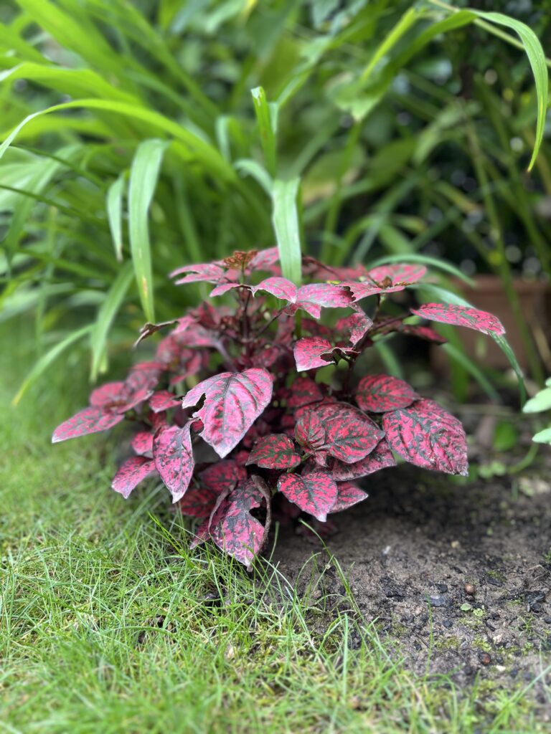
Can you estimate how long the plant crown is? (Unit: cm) The physical length of the plant crown comes to roughly 32.0 cm.
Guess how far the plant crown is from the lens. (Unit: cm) The camera is separated from the plant crown by 62.6 cm.
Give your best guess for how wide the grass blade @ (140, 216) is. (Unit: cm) Side to side, the width of the grass blade @ (140, 216) is about 1.5 cm.
